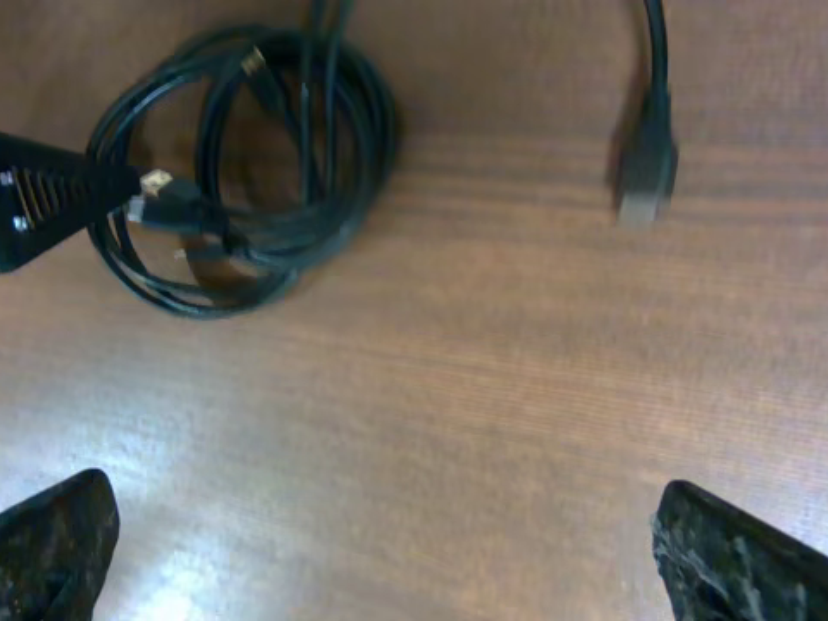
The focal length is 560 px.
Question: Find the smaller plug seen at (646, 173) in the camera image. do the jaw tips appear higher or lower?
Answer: lower

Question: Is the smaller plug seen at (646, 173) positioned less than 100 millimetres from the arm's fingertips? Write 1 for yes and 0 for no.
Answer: 0

